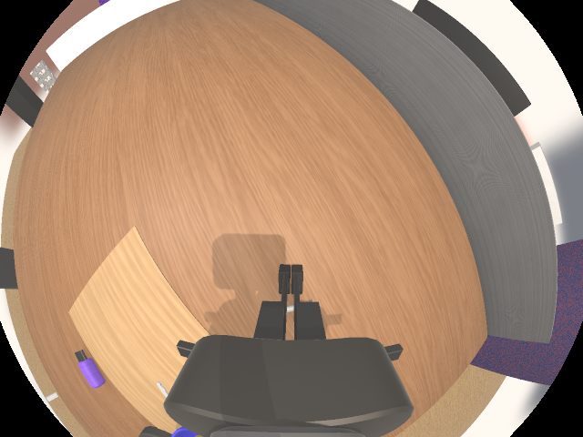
Input: From this vantage point, how far off is pixel (x=382, y=209), in mm?
Output: 217mm
Input: From this vantage point, how far off is pixel (x=378, y=185), in mm?
Output: 224mm
Input: From this vantage point, how far off is pixel (x=411, y=260), in mm?
Output: 208mm
Input: From this vantage point, how far off is pixel (x=172, y=121), in mm?
Output: 207mm
Input: From this vantage point, how far off is pixel (x=153, y=50), in mm?
Output: 243mm
